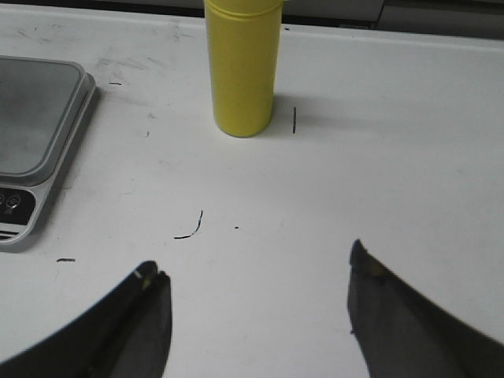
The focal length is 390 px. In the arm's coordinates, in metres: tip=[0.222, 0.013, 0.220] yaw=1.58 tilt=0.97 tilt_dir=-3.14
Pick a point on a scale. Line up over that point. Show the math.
Scale: pixel (48, 96)
Going straight down, the gripper lands: below the image
Offset right in the image ≈ -0.201 m
Offset up in the image ≈ 0.248 m
Image right, in the arm's axes = (cos(yaw), sin(yaw)) = (cos(1.58), sin(1.58)) = (-0.009, 1.000)
Image up, in the arm's axes = (-sin(yaw), cos(yaw)) = (-1.000, -0.009)
Move = offset right × image right + offset up × image up = -0.201 × (-0.009, 1.000) + 0.248 × (-1.000, -0.009) = (-0.246, -0.203) m
Target = tip + move = (0.222, 0.013) + (-0.246, -0.203) = (-0.024, -0.190) m
Length of the move = √((-0.246)² + (-0.203)²) = 0.319 m
Lined up before moving (within 0.02 m)? 0.319 ≥ 0.02, so no
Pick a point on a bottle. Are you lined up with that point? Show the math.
Bottle: pixel (242, 27)
Going straight down, the gripper lands: below the image
Offset right in the image ≈ -0.008 m
Offset up in the image ≈ 0.215 m
Image right, in the arm's axes = (cos(yaw), sin(yaw)) = (cos(1.58), sin(1.58)) = (-0.009, 1.000)
Image up, in the arm's axes = (-sin(yaw), cos(yaw)) = (-1.000, -0.009)
Move = offset right × image right + offset up × image up = -0.008 × (-0.009, 1.000) + 0.215 × (-1.000, -0.009) = (-0.215, -0.010) m
Target = tip + move = (0.222, 0.013) + (-0.215, -0.010) = (0.007, 0.003) m
Length of the move = √((-0.215)² + (-0.010)²) = 0.215 m
Lined up (within 0.02 m)? 0.215 ≥ 0.02, so no
